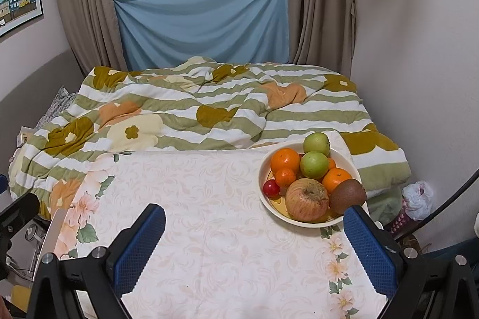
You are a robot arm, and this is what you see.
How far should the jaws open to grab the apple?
approx. 69 mm
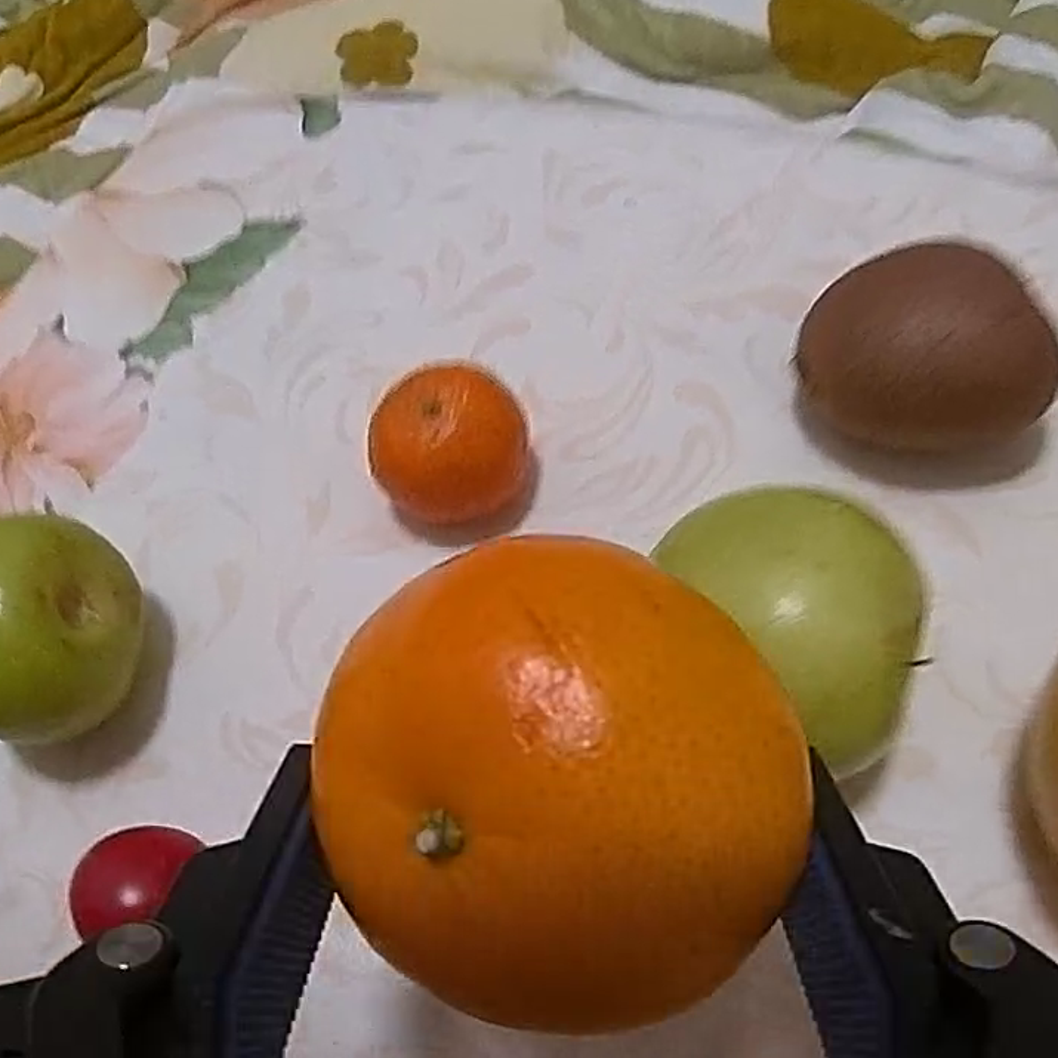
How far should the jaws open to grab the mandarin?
approx. 35 mm
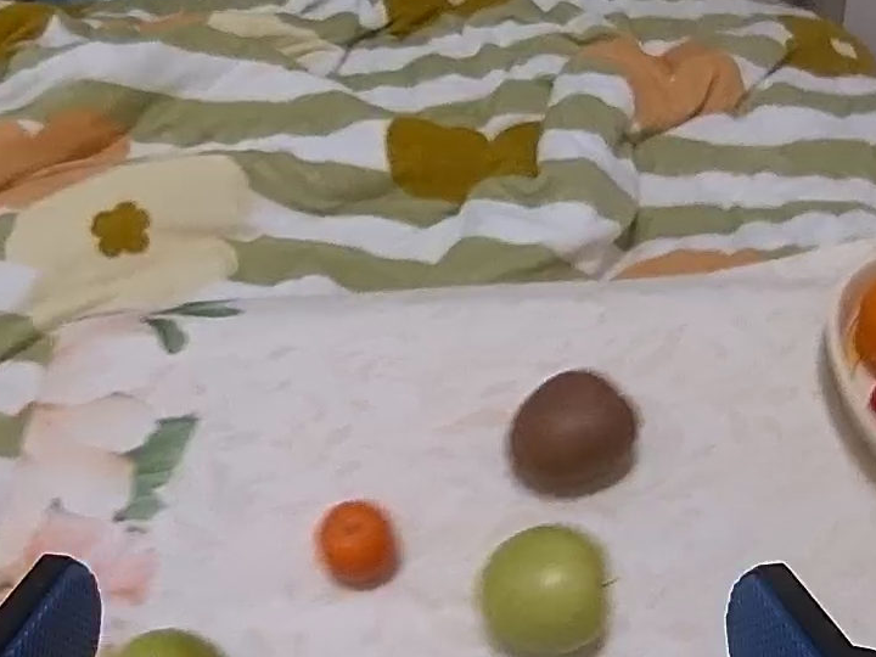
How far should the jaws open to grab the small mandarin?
approx. 35 mm
